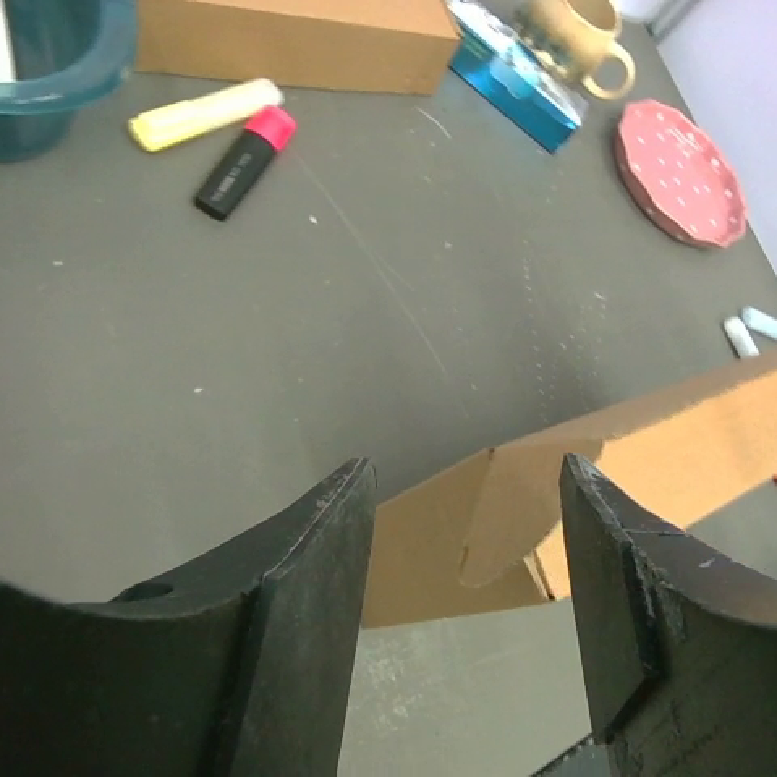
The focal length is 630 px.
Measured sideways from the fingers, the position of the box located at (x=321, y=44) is 11 centimeters to the left.
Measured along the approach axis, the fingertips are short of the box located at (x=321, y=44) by 42 centimeters.
